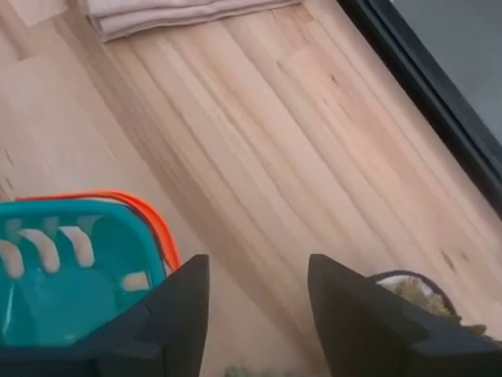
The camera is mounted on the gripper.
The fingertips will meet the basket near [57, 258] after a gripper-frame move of 147 mm to the left, 85 mm down and 155 mm forward.
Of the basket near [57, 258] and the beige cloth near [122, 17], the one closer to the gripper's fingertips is the basket.
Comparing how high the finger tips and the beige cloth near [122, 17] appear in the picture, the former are lower.
